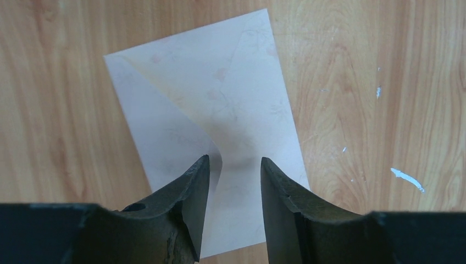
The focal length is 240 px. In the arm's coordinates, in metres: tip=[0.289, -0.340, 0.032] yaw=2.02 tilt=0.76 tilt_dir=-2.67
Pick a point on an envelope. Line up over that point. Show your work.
Envelope: pixel (198, 80)
Going straight down, the gripper lands at: (235, 154)
Offset right in the image ≈ -0.026 m
Offset up in the image ≈ 0.052 m
Image right, in the arm's axes = (cos(yaw), sin(yaw)) = (cos(2.02), sin(2.02)) = (-0.434, 0.901)
Image up, in the arm's axes = (-sin(yaw), cos(yaw)) = (-0.901, -0.434)
Move = offset right × image right + offset up × image up = -0.026 × (-0.434, 0.901) + 0.052 × (-0.901, -0.434) = (-0.036, -0.046) m
Target = tip + move = (0.289, -0.340) + (-0.036, -0.046) = (0.253, -0.386) m
Length of the move = √((-0.036)² + (-0.046)²) = 0.058 m
Lined up before moving (within 0.02 m)? 0.058 ≥ 0.02, so no
